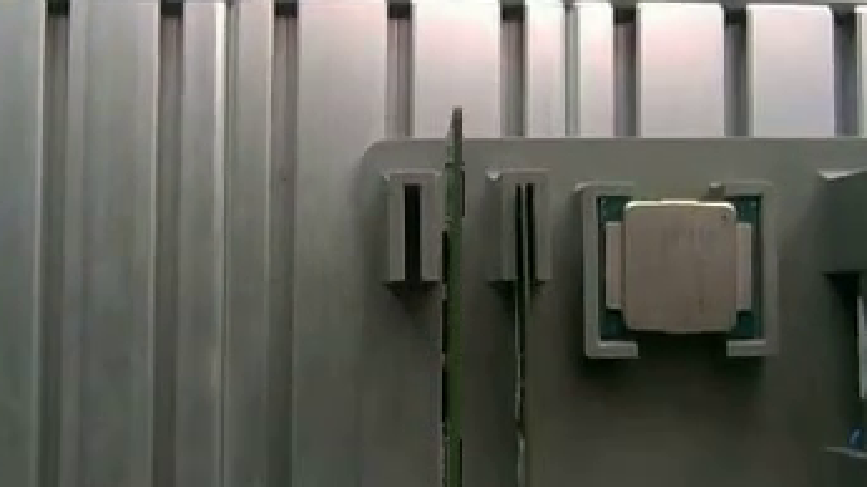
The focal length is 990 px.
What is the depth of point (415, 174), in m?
0.32
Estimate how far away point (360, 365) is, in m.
0.34
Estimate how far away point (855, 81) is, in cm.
35.8
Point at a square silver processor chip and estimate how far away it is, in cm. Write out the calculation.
Position in the image: (682, 244)
Edge pixels: (681, 202), (681, 332)
Size in the image = 332 − 202 = 130 px
Real size ≈ 4.3 cm
Depth = focal length × real size ÷ size in the image = 990 × 4.3 ÷ 130 = 32.7 cm
